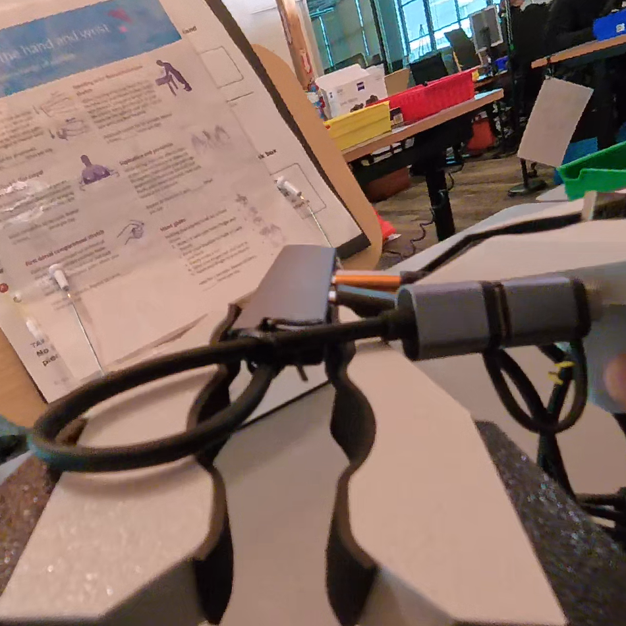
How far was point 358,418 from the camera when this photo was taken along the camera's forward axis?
0.325 feet

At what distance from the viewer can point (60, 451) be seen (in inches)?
3.13

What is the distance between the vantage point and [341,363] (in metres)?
0.120

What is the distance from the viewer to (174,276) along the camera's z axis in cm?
39.4

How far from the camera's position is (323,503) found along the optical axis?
1.078 ft

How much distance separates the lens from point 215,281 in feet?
1.321

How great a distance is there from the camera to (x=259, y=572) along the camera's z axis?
28.8 cm

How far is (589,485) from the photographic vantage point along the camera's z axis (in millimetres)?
285

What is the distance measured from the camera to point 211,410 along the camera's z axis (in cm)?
9.9
